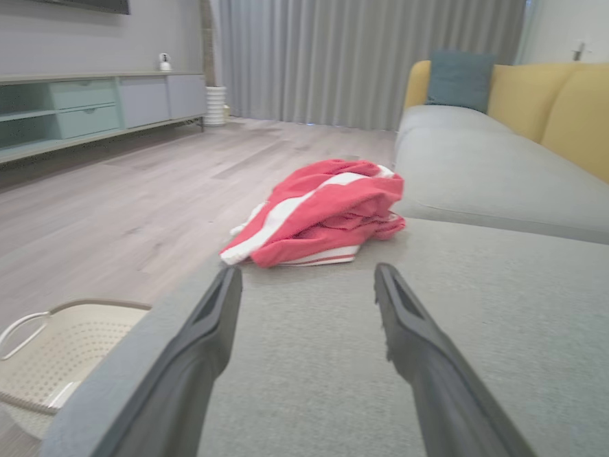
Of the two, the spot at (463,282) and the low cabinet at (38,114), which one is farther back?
the low cabinet at (38,114)
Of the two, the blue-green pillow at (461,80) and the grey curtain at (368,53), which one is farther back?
the grey curtain
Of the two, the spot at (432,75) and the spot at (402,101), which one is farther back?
the spot at (402,101)
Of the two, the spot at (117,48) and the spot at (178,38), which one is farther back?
the spot at (178,38)
